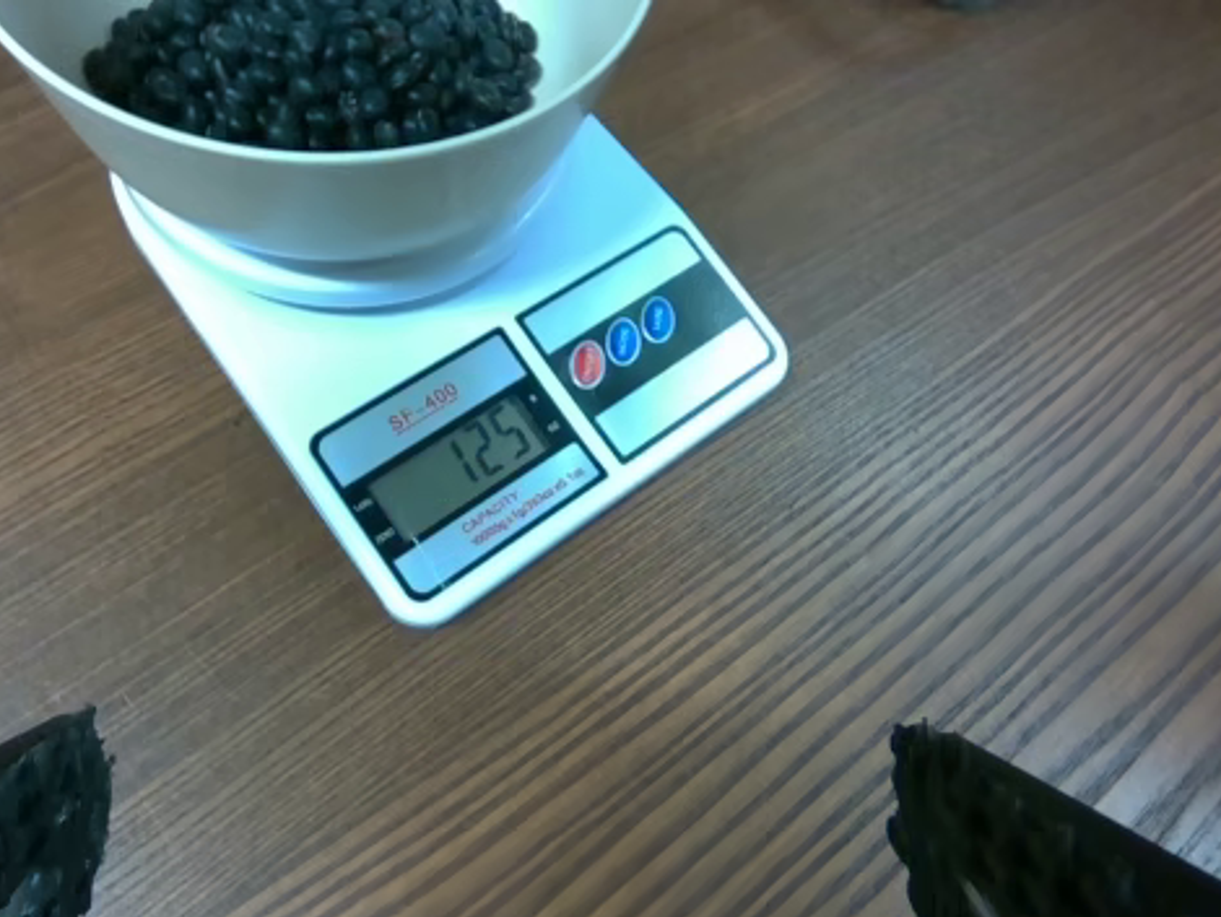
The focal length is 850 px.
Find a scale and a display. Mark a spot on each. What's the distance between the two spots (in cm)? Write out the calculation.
Scale: at (474, 406), depth ≈ 24.6 cm
Display: at (474, 458), depth ≈ 24.1 cm
Difference across the image ≈ 1.5 cm
Depth difference = 24.6 - 24.1 = 0.5 cm
Total distance = sqrt(difference across the image^2 + depth difference^2) = sqrt(1.5^2 + 0.5^2) = 1.6 cm
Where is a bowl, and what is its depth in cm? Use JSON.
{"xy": [416, 198], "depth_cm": 18.9}
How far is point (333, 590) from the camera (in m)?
0.24
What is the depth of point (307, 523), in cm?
24.9
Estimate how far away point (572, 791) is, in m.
0.23
